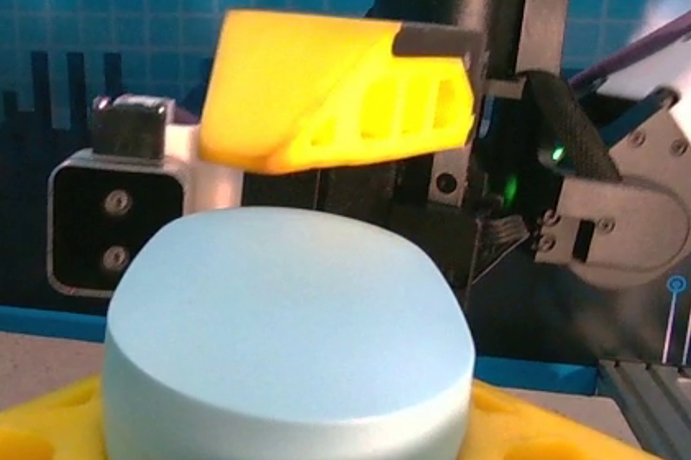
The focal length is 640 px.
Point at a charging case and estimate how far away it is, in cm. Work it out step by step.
Pixel: (291, 352)
Opposite edges: (102, 390), (470, 390)
Span in pixels = 470 - 102 = 368 px
Physical span ≈ 3.6 cm
Distance = focal length * physical span / span in pixels = 640 * 3.6 / 368 = 6.3 cm
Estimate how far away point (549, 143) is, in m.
0.24
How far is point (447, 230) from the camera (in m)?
0.17
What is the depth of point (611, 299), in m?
0.63
